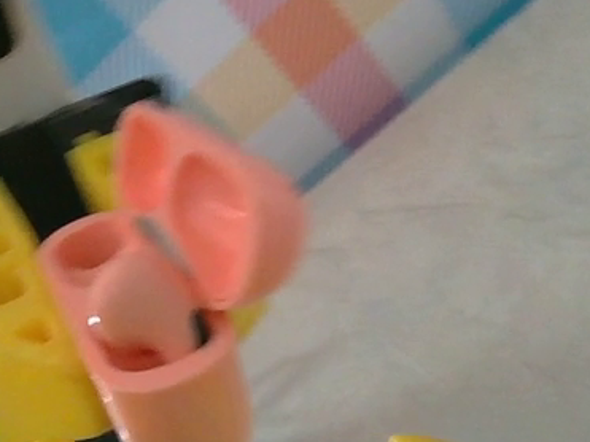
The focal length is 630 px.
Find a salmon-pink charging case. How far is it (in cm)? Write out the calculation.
Location: (218, 201)
Opposite edges: (120, 436), (203, 128)
Size in pixels = √((203 - 120)² + (436 - 128)²) = 319 px
Actual size ≈ 4.9 cm
Depth = focal length · actual size / size in pixels = 630 · 4.9 / 319 = 9.7 cm
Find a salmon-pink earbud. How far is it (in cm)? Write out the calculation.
Location: (140, 304)
Opposite edges: (88, 305), (194, 305)
Size in pixels = 194 - 88 = 106 px
Actual size ≈ 1.5 cm
Depth = focal length · actual size / size in pixels = 630 · 1.5 / 106 = 8.9 cm
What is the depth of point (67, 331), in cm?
10.7
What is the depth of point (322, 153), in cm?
74.8
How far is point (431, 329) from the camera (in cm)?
46.6
